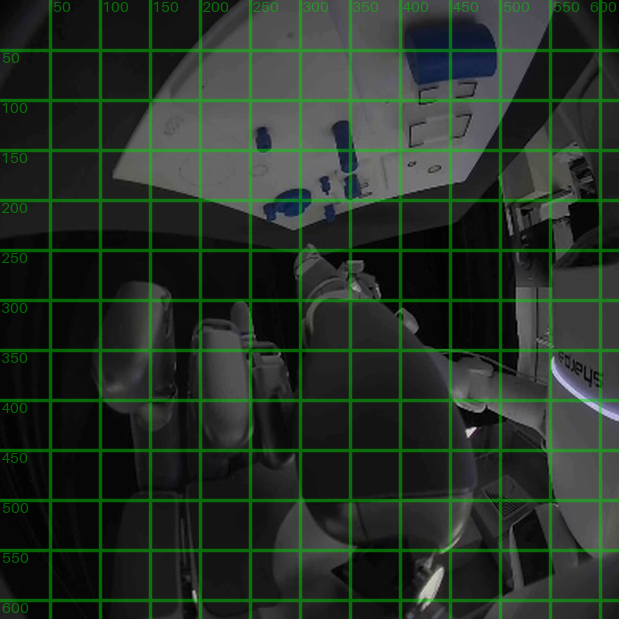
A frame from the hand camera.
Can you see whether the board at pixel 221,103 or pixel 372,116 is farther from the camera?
pixel 372,116

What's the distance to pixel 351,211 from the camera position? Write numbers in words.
forty-six centimetres

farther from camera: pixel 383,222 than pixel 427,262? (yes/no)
no

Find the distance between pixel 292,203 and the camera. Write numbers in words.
thirty-two centimetres

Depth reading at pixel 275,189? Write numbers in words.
thirty centimetres

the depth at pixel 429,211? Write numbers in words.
fifty-two centimetres

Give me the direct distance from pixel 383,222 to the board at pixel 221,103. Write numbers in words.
fifty-four centimetres

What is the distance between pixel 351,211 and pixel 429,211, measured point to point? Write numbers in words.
twenty-five centimetres

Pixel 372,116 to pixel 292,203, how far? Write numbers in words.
seventeen centimetres

